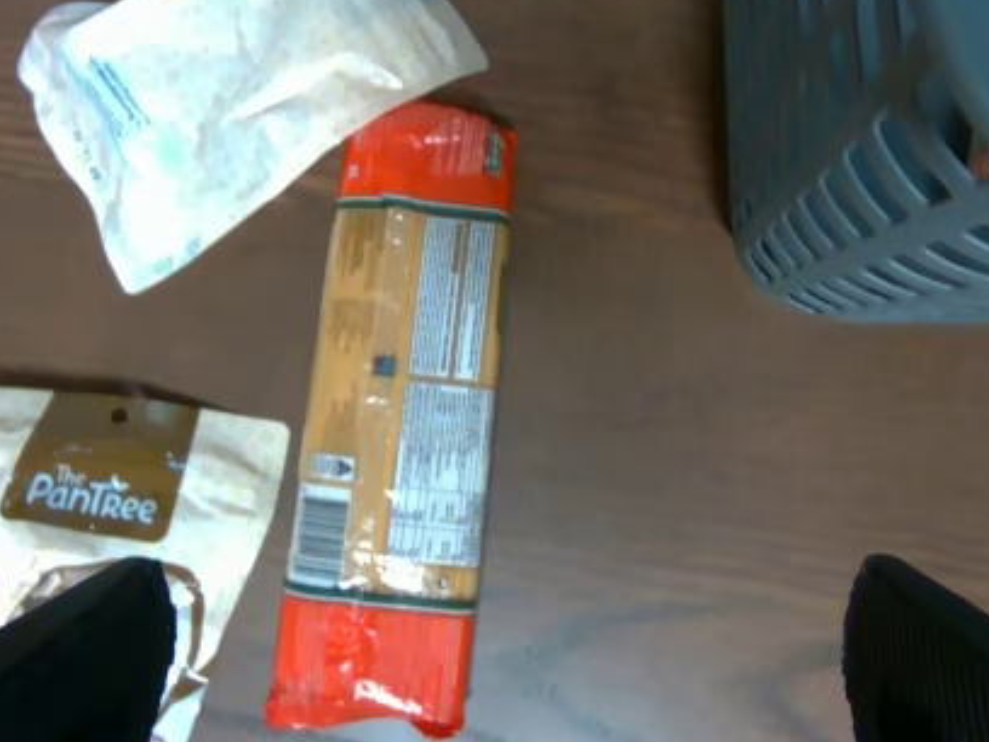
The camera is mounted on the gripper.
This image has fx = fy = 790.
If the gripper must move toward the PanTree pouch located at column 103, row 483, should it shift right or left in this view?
left
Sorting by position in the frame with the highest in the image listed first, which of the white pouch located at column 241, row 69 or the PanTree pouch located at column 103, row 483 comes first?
the white pouch
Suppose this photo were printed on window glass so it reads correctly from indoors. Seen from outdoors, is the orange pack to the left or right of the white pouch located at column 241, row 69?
left
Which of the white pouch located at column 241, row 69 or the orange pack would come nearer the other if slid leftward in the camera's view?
the orange pack
